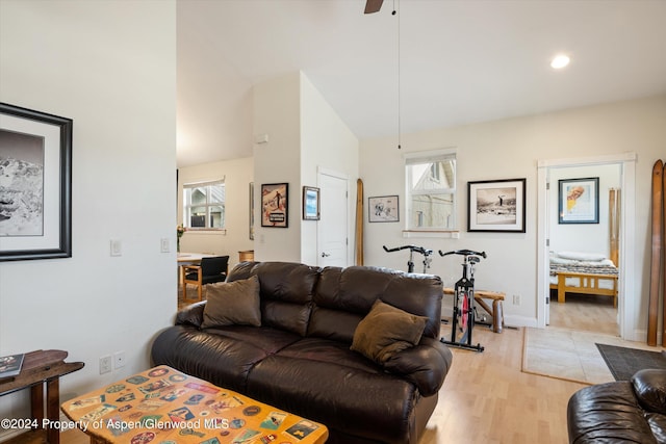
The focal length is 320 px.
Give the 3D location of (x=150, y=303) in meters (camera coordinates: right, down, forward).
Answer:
(-1.47, 0.65, 2.57)

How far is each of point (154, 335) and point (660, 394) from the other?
317 centimetres

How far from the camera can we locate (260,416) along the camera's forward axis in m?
1.40

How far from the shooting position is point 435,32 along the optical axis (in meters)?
2.98

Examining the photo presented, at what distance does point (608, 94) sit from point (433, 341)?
351cm

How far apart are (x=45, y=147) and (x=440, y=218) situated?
168 inches

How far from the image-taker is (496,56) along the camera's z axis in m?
3.13

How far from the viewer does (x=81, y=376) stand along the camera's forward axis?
7.11 ft

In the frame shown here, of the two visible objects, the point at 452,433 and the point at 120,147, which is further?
the point at 120,147

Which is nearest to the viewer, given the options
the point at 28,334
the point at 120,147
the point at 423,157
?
the point at 28,334

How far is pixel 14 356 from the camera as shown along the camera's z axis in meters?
1.81

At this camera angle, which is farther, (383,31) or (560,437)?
(383,31)

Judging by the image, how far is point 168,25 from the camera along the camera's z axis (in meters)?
2.68

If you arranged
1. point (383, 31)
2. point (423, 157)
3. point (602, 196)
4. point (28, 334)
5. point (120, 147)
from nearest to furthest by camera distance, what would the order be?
point (28, 334) < point (120, 147) < point (383, 31) < point (423, 157) < point (602, 196)

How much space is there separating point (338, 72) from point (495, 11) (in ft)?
5.42

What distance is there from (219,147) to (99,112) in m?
3.85

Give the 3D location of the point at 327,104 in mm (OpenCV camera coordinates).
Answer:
(-77, -1581, 4281)

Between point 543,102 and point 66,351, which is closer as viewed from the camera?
point 66,351

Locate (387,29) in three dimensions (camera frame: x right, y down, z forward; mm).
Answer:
(521, -1837, 3039)

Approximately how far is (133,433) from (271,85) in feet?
12.2

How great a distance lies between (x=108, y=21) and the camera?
7.54 ft

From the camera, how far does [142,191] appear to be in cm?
251

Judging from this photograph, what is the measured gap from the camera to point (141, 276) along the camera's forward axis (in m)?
2.52
